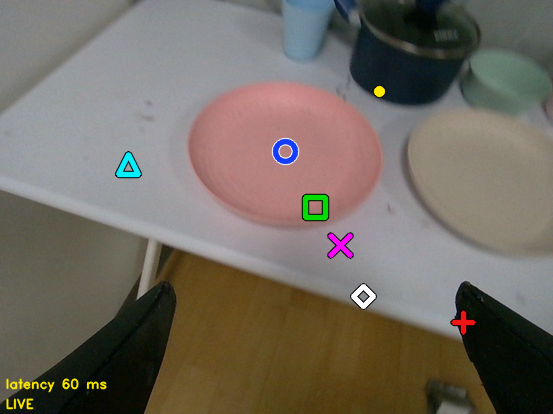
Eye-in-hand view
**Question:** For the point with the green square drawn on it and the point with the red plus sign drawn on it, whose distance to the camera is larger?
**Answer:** The point with the green square drawn on it, it's more distant.

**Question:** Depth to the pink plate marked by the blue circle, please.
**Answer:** That's 17.0 inches.

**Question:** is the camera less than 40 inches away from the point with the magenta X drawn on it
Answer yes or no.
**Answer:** Yes.

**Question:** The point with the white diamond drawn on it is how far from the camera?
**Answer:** About 13.2 inches.

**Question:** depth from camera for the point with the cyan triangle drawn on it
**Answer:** It's roughly 15.9 inches from the lens.

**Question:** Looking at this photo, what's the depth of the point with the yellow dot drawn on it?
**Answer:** Maybe 20.0 inches.

